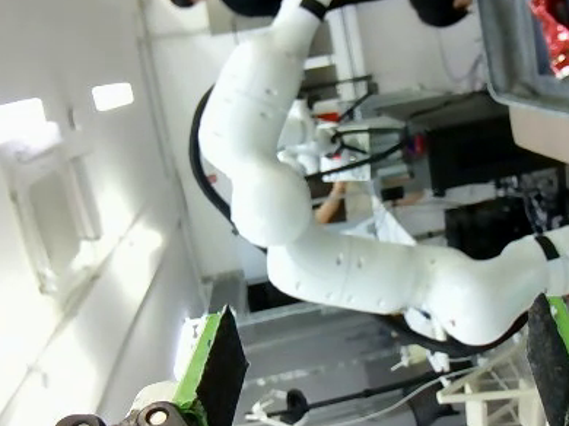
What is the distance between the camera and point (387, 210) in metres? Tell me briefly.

From the lens, point (387, 210) is about 2.81 meters away.

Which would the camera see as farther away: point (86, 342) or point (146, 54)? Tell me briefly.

Out of point (86, 342) and point (146, 54), the one further from the camera is point (146, 54).

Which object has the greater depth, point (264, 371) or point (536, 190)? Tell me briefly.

Given point (264, 371) and point (536, 190), the farther one from the lens is point (264, 371).

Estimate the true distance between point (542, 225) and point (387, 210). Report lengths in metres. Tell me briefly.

The Euclidean distance from point (542, 225) to point (387, 210) measures 0.87 meters.

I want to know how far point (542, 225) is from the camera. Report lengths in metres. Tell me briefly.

The camera sees point (542, 225) at a depth of 2.68 meters.

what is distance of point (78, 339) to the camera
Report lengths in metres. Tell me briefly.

The distance between the lens and point (78, 339) is 2.95 meters.

